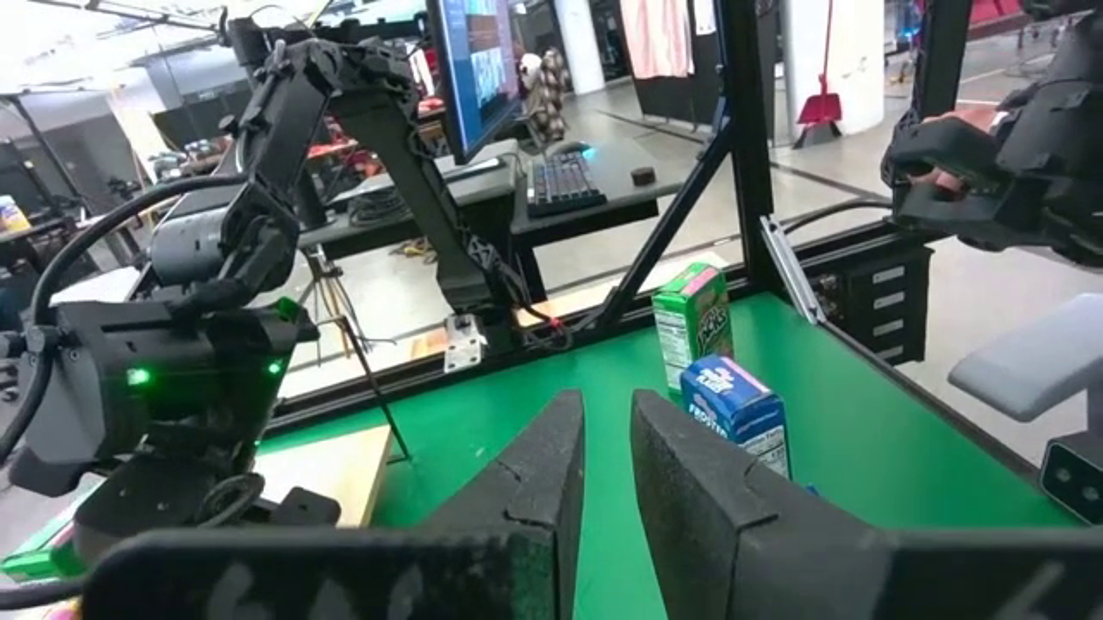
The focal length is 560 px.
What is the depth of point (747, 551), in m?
0.056
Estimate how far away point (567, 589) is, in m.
0.075
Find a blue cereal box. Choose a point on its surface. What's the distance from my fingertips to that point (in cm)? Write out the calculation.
Where the fingertips would meet: at (608, 412), depth ≈ 11.0 cm
Blue cereal box: at (733, 403), depth ≈ 37.2 cm
Forward = object depth − fingertip depth = 37.2 − 11.0 = 26.2 cm
Right of the fingertips ≈ 10.8 cm
Down from the fingertips ≈ 4.0 cm
Total distance = √(forward² + right² + down²) = √(26.2² + 10.8² + 4.0²) = 28.6 cm
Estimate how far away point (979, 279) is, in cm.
222.3
